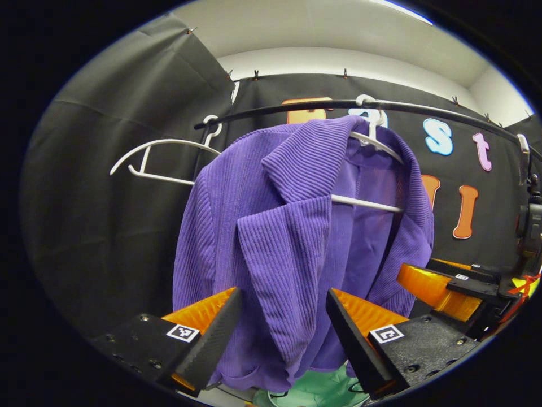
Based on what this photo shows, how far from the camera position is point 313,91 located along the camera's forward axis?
2.636ft

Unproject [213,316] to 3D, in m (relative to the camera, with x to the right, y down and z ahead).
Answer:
(-0.039, 0.082, 0.090)

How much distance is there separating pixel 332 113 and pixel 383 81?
0.52m

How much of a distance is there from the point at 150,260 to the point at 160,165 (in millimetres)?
362

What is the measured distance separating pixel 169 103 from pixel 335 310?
77.4cm

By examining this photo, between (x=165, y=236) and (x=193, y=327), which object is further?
(x=165, y=236)

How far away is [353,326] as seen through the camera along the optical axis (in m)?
0.07

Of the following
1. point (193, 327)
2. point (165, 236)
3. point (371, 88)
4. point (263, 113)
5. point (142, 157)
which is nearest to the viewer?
point (193, 327)

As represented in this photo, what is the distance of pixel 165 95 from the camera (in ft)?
1.48

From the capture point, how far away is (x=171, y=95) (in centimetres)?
48.6

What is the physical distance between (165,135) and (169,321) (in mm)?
660

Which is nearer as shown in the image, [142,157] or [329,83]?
[142,157]

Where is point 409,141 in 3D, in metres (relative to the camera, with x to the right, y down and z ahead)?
(0.657, -0.351, 0.629)

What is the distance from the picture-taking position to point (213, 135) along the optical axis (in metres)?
0.41

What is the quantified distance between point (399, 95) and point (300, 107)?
96.2cm

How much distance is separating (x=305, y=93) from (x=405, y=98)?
608mm

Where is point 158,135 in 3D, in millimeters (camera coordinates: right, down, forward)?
(-394, -264, 495)

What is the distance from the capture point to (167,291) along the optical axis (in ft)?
1.72

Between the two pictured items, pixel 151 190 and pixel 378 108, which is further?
pixel 151 190

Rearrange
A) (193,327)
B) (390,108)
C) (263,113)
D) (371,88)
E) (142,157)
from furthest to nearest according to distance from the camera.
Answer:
1. (371,88)
2. (142,157)
3. (263,113)
4. (390,108)
5. (193,327)

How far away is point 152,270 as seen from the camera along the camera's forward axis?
474 millimetres

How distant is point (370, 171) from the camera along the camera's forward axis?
21.6 centimetres

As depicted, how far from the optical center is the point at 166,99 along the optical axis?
468 millimetres
